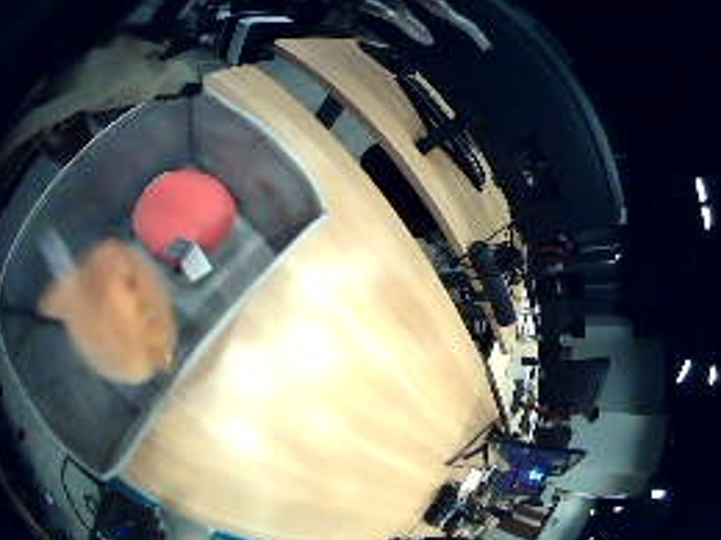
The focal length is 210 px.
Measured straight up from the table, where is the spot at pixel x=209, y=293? Its height is 1.1 inches.
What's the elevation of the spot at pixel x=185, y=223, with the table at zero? Its height is 3.8 inches.
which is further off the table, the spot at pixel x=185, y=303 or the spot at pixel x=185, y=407 It's the spot at pixel x=185, y=303.
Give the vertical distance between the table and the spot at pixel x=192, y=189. Its height is 3.8 inches.
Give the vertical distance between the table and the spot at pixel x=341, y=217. Its height is 0.0 inches.
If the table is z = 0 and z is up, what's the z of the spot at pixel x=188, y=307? It's 1.3 inches up.
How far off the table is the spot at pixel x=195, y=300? It's 1.2 inches up.
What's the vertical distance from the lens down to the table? It's 12.7 inches up.
